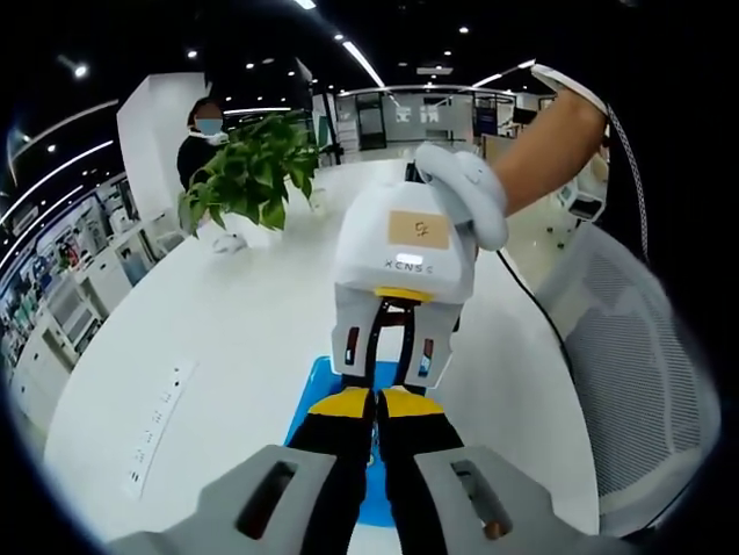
Is distance camera to the point at (195, 381) smaller than 10 centimeters? (yes/no)
No
the depth at the point at (305, 84), in centimetres?
Roughly 126.9 centimeters
distance camera the point at (260, 303)
[centimetres]
Roughly 43.7 centimeters
Which is closer to where the photo was taken from, the point at (169, 226) or the point at (194, 439)?
The point at (194, 439)
What is the distance between the camera and the point at (348, 103), in centimetres?
Roughly 513.9 centimeters
Distance of the point at (313, 186) from the lens, in centimetres?
Roughly 115.9 centimeters
For the log: distance between the point at (194, 439) and the point at (169, 226), in centimetres?
Roughly 255.4 centimeters
